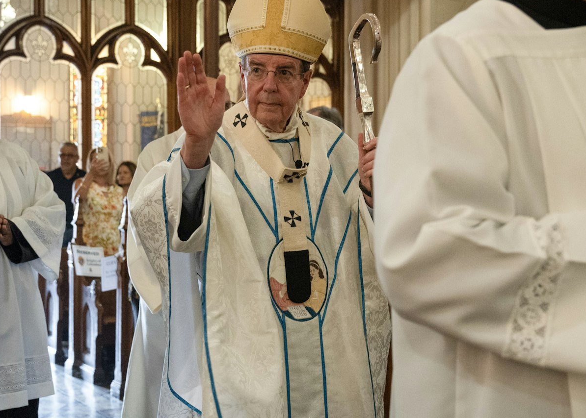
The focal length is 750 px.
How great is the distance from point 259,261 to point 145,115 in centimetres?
745

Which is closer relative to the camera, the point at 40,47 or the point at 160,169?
the point at 160,169

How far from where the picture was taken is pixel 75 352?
247 inches

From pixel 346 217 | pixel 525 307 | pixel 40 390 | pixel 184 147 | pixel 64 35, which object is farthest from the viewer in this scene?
pixel 64 35

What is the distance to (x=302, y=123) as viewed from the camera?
2647mm

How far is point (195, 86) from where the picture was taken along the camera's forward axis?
6.89ft

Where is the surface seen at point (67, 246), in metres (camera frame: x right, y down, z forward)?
(-1.94, 0.32, 6.53)

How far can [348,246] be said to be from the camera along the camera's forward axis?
98.8 inches

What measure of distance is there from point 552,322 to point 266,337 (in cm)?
117

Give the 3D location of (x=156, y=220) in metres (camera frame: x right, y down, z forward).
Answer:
(-0.40, 0.03, 2.22)

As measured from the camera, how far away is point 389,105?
1398 mm

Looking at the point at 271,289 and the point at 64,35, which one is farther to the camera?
the point at 64,35

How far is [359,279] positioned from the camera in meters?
2.52

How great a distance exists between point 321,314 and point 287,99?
0.73 m

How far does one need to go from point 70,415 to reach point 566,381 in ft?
14.8

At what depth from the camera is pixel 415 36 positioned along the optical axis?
754 centimetres

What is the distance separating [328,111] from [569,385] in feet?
11.3

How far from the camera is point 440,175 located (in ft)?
4.04

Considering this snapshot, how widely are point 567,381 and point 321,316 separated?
118cm

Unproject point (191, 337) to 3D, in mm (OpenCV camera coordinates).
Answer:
(-310, 395, 2318)

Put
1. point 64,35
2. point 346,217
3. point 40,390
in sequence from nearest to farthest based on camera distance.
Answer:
point 346,217, point 40,390, point 64,35

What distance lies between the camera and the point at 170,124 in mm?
7732

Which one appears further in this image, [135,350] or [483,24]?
[135,350]
